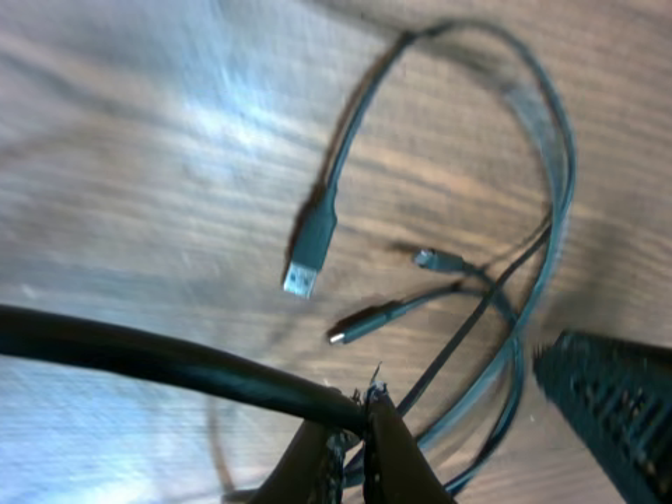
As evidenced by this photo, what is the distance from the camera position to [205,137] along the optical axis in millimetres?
176

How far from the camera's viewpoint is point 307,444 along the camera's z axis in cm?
6.9

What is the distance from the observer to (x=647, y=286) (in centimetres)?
30.5

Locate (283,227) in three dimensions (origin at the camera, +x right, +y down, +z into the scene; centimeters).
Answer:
(-2.2, -1.0, 19.7)

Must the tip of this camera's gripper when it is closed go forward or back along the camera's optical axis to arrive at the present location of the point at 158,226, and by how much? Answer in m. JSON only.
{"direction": "forward", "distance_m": 0.083}

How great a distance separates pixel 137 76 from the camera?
0.536 feet

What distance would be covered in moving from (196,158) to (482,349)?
185 millimetres

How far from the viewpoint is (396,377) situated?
0.240 metres

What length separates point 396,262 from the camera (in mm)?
222

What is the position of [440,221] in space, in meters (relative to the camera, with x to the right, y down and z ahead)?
(0.053, -0.015, 0.226)

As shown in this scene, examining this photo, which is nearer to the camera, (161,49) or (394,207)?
(161,49)

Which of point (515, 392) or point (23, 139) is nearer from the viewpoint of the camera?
point (23, 139)

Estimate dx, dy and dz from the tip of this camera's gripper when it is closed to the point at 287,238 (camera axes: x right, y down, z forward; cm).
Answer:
(-2.5, -4.0, 10.4)

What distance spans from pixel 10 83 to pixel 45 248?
0.181 feet

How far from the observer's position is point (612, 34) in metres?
0.239

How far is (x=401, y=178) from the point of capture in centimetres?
21.2

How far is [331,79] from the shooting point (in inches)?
7.43

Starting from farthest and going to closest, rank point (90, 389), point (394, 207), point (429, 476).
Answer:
1. point (394, 207)
2. point (90, 389)
3. point (429, 476)

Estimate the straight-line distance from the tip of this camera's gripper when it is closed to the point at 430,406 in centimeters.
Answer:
17.6

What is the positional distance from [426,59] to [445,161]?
48 millimetres

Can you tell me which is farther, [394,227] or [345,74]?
[394,227]

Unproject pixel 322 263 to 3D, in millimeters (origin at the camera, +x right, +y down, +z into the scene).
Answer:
(-6, 5, 206)

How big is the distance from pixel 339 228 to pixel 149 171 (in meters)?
0.081

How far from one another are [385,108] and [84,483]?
0.667 feet

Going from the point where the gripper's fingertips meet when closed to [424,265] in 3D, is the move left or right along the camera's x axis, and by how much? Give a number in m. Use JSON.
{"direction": "right", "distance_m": 0.041}

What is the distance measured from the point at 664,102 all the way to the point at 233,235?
0.271 metres

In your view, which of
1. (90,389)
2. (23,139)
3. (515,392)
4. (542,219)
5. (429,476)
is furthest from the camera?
(515,392)
